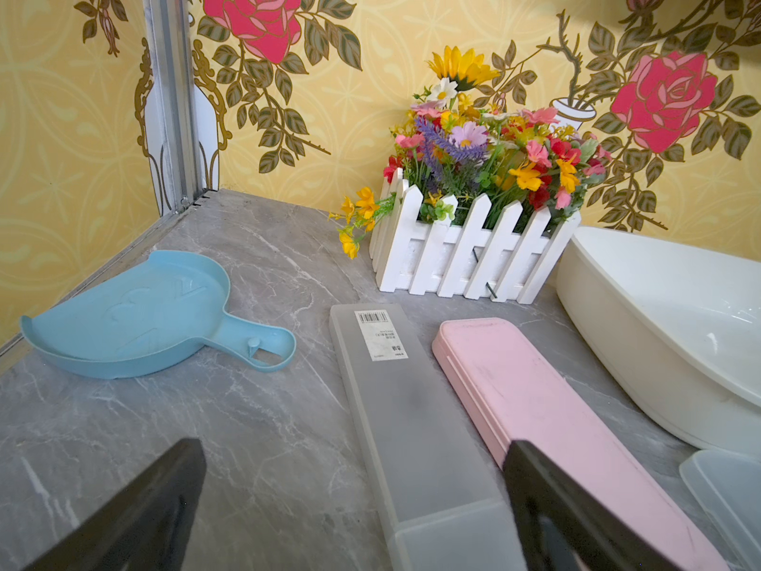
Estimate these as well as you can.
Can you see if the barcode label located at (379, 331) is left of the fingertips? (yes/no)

no

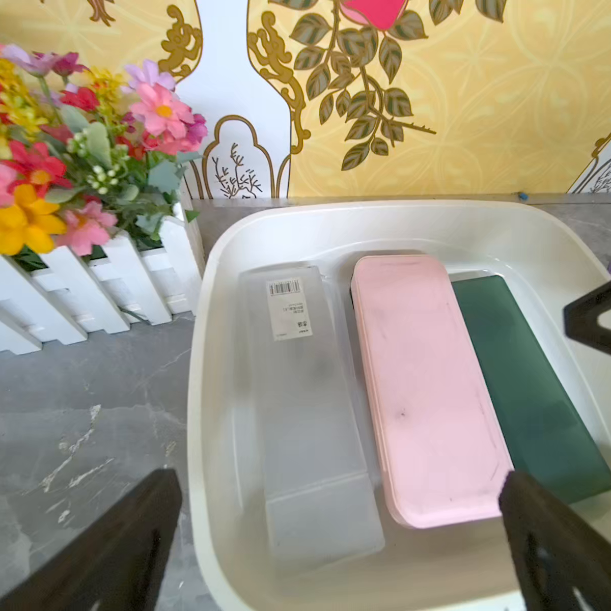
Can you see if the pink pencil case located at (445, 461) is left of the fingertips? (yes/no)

no

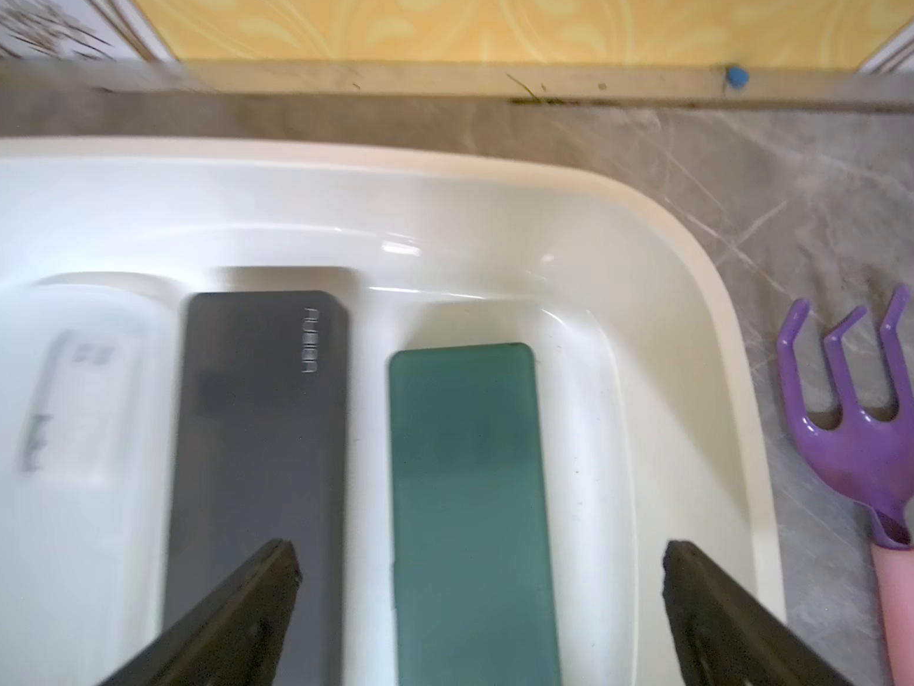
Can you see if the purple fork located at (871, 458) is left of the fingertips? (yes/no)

no

